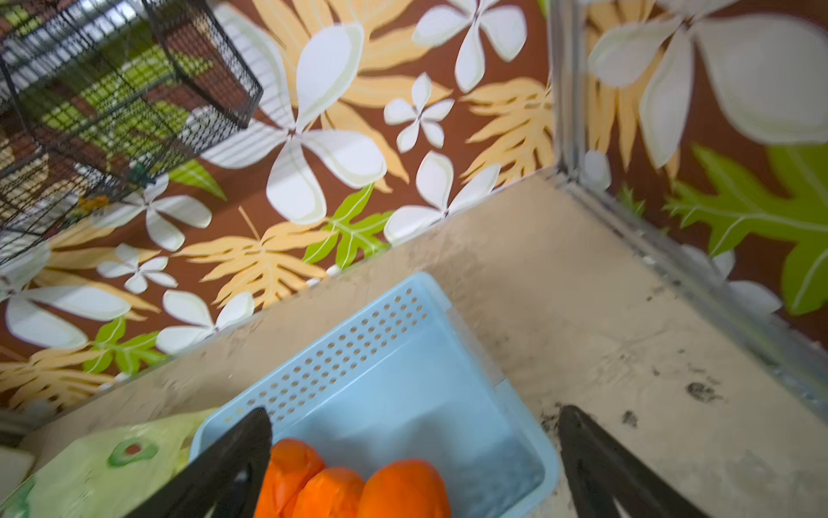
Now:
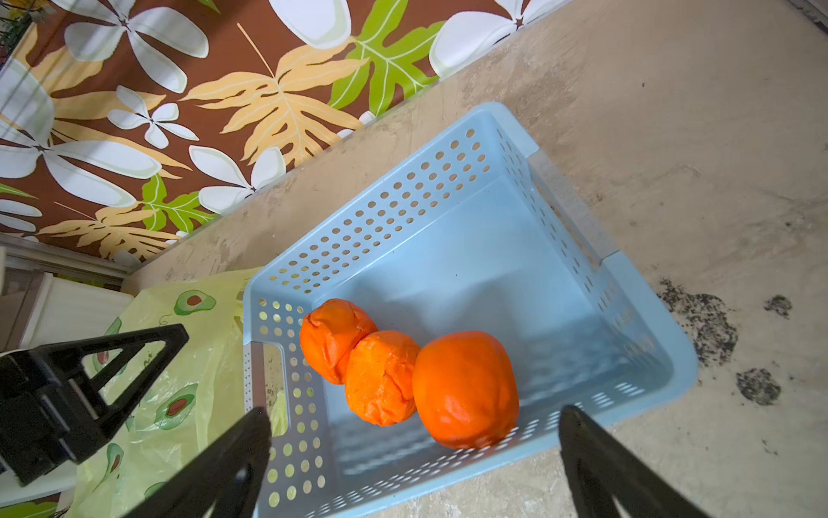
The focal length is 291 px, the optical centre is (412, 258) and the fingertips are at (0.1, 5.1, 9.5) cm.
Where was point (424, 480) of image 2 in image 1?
out of view
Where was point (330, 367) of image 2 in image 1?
[276, 513]
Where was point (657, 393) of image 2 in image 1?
[531, 495]
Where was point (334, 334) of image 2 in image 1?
[284, 475]
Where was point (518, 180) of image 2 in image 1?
[447, 325]
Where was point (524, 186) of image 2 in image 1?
[452, 330]
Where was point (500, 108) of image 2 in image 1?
[427, 277]
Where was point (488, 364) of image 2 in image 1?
[425, 488]
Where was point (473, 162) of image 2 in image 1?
[413, 311]
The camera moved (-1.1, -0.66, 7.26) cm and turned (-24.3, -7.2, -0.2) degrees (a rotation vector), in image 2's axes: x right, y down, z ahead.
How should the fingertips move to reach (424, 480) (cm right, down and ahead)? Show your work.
In image 1: out of view, so can't triangulate
Depth by eye: about 17.0 cm
Right of the camera: about 0.7 cm
Down from the camera: about 12.1 cm
Offset = (right, down, depth) - fingertips = (0.7, 12.1, 17.0) - (0.1, 5.1, 9.5) = (0.6, 7.0, 7.5) cm
Between the fingers? no
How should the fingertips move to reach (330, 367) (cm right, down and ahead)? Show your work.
In image 1: (276, 513)
Lens distortion: small, but non-square pixels can throw off triangulation
Depth by eye: about 24.9 cm
Right of the camera: about -7.0 cm
Down from the camera: about 8.8 cm
Offset = (right, down, depth) - fingertips = (-7.0, 8.8, 24.9) - (0.1, 5.1, 9.5) = (-7.1, 3.7, 15.4) cm
Between the fingers? no
